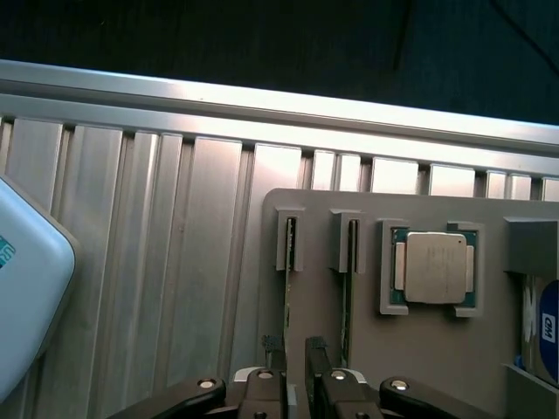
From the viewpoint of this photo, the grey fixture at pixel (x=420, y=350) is 21.9 centimetres away.
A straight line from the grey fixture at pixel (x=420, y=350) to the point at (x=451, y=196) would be 10.2 centimetres long.
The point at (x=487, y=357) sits 22.1 centimetres from the camera.
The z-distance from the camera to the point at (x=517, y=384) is 21.1 centimetres.
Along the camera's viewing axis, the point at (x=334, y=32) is 111.7 centimetres out.
